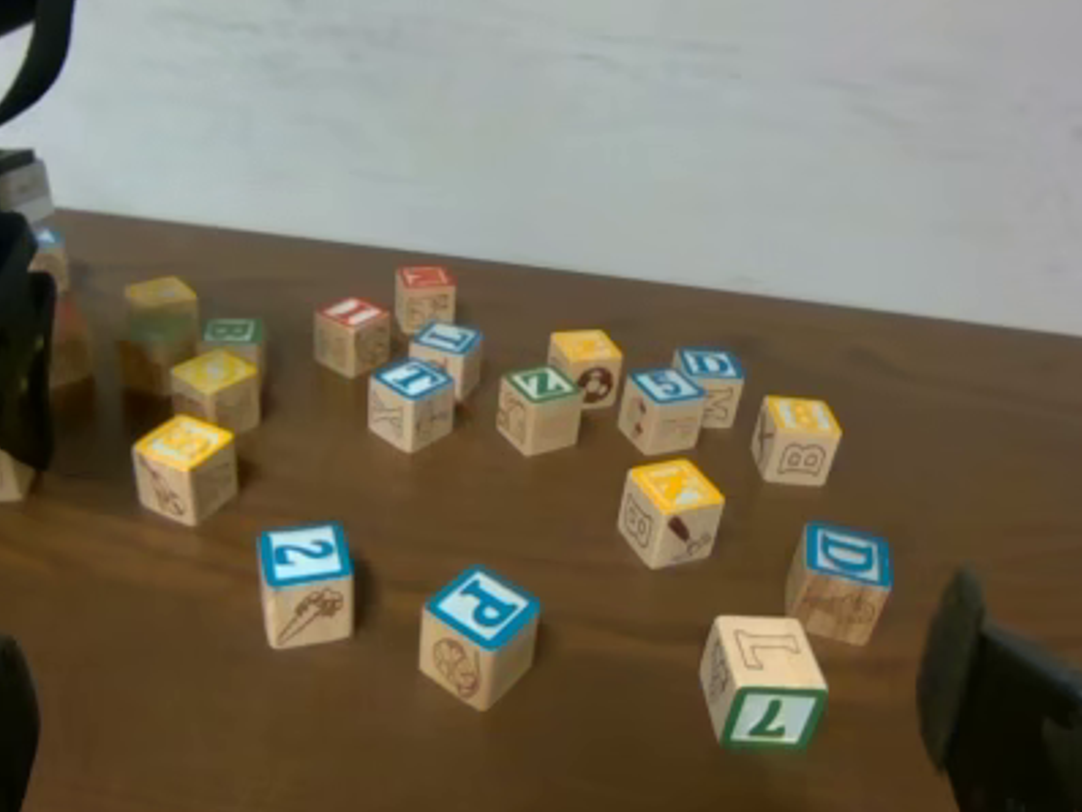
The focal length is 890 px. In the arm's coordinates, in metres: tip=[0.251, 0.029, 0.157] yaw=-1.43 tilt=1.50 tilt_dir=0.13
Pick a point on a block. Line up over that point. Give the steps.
Block: at (483, 614)
Spot straight below the gripper: below the picture
Error right in the picture: about 0.011 m
Error up in the picture: about 0.155 m
Picture right, in the arm's axes = (cos(yaw), sin(yaw)) = (cos(-1.43), sin(-1.43)) = (0.140, -0.990)
Picture up, in the arm's axes = (-sin(yaw), cos(yaw)) = (0.990, 0.140)
Move = error right * picture right + error up * picture up = 0.011 * (0.140, -0.990) + 0.155 * (0.990, 0.140) = (0.155, 0.011) m
New position = tip + move = (0.251, 0.029) + (0.155, 0.011) = (0.406, 0.040) m
Length of the move = sqrt(0.155^2 + 0.011^2) = 0.155 m
Lined up before the move (within 0.02 m)? 0.155 >= 0.02, so no
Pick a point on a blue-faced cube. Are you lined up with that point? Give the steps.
Blue-faced cube: at (663, 396)
Spot straight below the gripper: below the picture
Error right in the picture: about 0.099 m
Error up in the picture: about 0.305 m
Picture right, in the arm's axes = (cos(yaw), sin(yaw)) = (cos(-1.43), sin(-1.43)) = (0.140, -0.990)
Picture up, in the arm's axes = (-sin(yaw), cos(yaw)) = (0.990, 0.140)
Move = error right * picture right + error up * picture up = 0.099 * (0.140, -0.990) + 0.305 * (0.990, 0.140) = (0.316, -0.055) m
New position = tip + move = (0.251, 0.029) + (0.316, -0.055) = (0.567, -0.026) m
Length of the move = sqrt(0.316^2 + (-0.055)^2) = 0.321 m
Lined up (within 0.02 m)? 0.321 >= 0.02, so no
